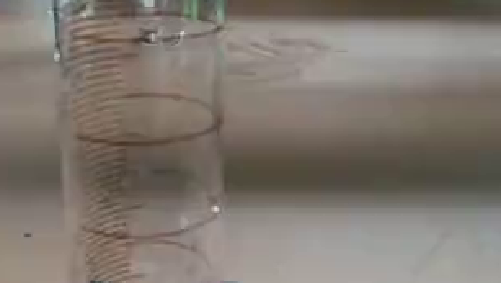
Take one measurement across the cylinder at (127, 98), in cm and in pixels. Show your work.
Real size ~ 2.8 cm
Edges: (62, 98), (219, 98)
Apparent size = 219 - 62 = 157 px
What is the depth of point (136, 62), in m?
0.107
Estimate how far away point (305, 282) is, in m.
0.239
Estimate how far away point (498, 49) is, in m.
0.682
